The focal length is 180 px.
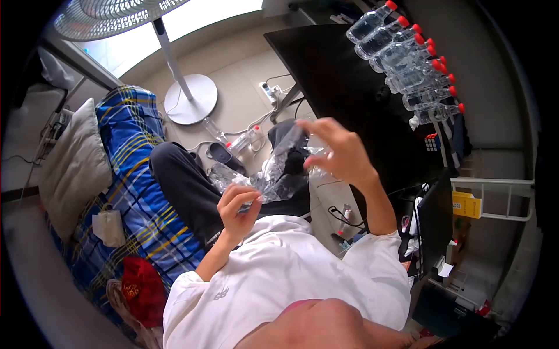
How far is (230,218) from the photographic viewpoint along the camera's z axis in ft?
1.079

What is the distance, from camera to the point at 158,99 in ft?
4.367

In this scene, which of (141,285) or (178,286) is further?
(141,285)

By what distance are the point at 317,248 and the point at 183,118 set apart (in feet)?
3.276

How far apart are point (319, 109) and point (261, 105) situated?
682 mm

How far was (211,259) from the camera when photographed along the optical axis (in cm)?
39.6

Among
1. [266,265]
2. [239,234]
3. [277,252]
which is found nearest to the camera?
[239,234]

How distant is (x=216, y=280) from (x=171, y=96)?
1.061 m

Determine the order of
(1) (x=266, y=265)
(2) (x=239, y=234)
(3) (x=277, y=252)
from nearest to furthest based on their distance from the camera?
1. (2) (x=239, y=234)
2. (1) (x=266, y=265)
3. (3) (x=277, y=252)

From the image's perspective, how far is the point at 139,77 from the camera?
3.338 feet

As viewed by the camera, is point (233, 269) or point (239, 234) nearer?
point (239, 234)

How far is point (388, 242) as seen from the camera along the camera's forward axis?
335 millimetres

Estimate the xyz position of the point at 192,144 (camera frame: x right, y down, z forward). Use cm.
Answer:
(-50.9, -25.6, 100.6)

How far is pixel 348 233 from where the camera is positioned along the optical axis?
48.11 inches

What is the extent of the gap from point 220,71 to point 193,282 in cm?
118.1

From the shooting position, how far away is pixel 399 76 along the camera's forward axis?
415 mm

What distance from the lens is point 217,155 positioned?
104.9 centimetres

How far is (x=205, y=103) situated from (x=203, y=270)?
3.134 feet

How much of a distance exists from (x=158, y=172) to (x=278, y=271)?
43.1cm

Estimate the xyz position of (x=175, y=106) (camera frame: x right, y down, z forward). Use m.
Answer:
(-0.608, -0.489, 0.897)

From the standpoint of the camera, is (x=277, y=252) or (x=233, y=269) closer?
(x=233, y=269)

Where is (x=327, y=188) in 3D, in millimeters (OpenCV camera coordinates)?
(372, 18, 1222)

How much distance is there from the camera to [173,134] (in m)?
0.969
